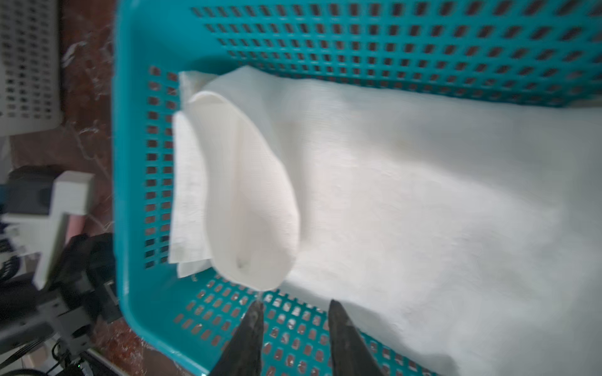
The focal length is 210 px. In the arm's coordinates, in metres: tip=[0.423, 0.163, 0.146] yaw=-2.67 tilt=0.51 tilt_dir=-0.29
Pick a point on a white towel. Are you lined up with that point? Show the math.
White towel: pixel (406, 195)
Spot straight below the gripper: (332, 238)
Offset right in the image: about 0.053 m
Offset up in the image: about 0.038 m
Image right, in the arm's axes = (cos(yaw), sin(yaw)) = (cos(-2.67), sin(-2.67)) = (-0.891, -0.454)
Image up, in the arm's axes = (-sin(yaw), cos(yaw)) = (0.454, -0.891)
Move = offset right * image right + offset up * image up = 0.053 * (-0.891, -0.454) + 0.038 * (0.454, -0.891) = (-0.030, -0.058) m
New position = tip + move = (0.423, 0.163) + (-0.030, -0.058) = (0.393, 0.105) m
Length of the move = sqrt((-0.030)^2 + (-0.058)^2) = 0.065 m
Lined up (within 0.02 m)? 0.065 >= 0.02, so no
